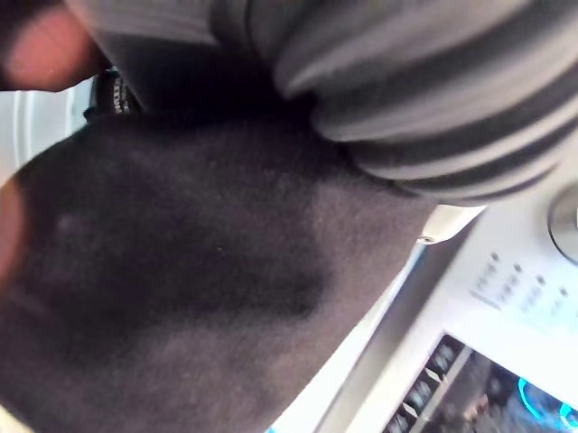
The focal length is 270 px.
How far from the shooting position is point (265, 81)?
0.230 ft

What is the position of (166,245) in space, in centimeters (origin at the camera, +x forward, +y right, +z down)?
(7.6, -3.7, 0.6)

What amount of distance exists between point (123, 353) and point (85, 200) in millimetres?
40

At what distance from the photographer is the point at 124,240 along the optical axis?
72 millimetres

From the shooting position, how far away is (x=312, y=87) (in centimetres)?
6.3

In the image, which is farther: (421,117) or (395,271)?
(395,271)

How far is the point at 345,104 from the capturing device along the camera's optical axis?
2.47 inches

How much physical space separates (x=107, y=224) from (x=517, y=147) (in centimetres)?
10.3

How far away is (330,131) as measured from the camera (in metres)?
0.067

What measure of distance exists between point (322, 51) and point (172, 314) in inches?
2.71

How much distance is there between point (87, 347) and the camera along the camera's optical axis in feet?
0.236

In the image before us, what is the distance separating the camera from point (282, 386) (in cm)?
7.5

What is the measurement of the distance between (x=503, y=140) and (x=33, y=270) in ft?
0.395

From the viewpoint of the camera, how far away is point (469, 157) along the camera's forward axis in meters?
0.064

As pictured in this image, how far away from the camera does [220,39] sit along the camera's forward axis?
0.065 meters

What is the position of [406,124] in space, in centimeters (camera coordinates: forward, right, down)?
(6.2, 2.5, -2.3)

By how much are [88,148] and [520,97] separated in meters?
0.099

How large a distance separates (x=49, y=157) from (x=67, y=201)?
14 mm

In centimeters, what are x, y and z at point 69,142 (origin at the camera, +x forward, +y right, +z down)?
(7.3, -6.0, -2.2)
